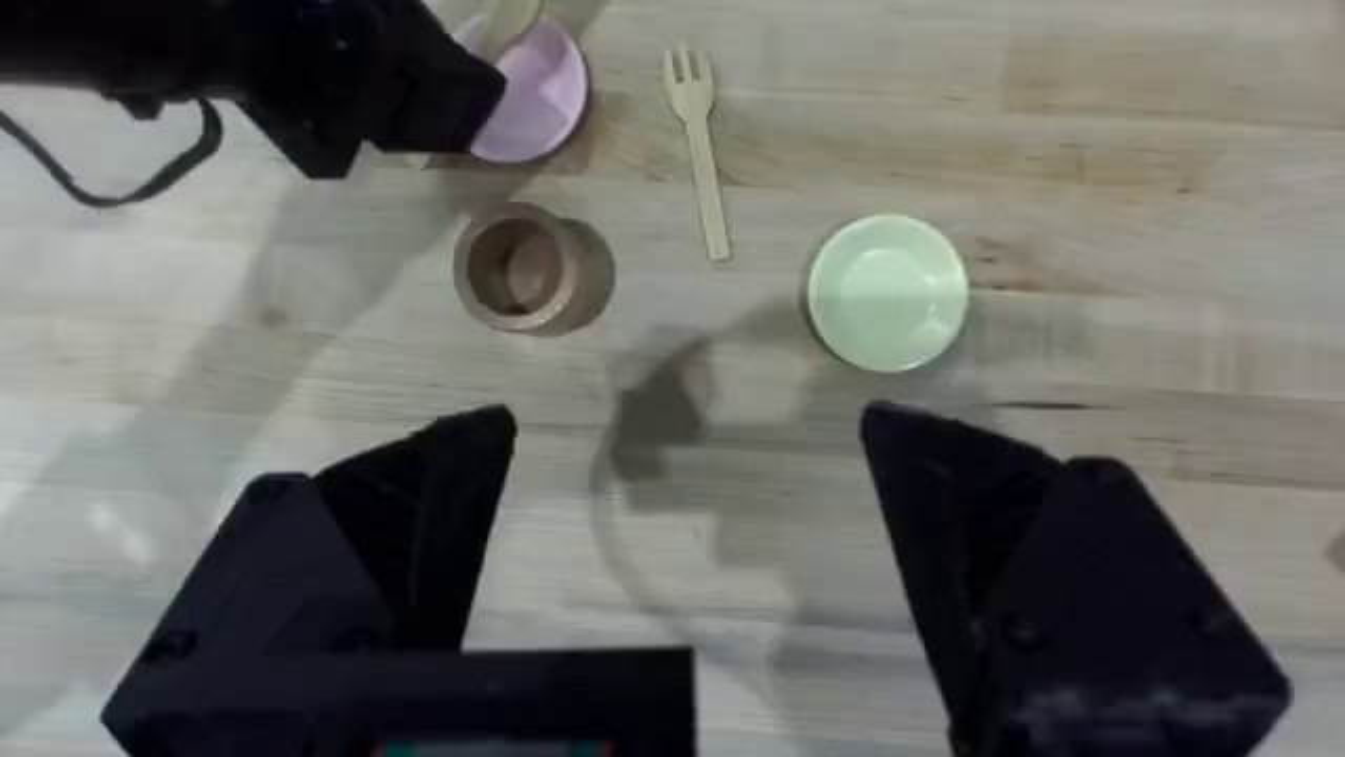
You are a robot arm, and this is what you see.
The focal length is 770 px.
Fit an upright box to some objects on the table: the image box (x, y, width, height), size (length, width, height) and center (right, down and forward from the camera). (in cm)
1. brown cup: [454, 204, 160, 132], [6.5, 5.6, 5.9], [-6.4, -4.9, 37.5] cm

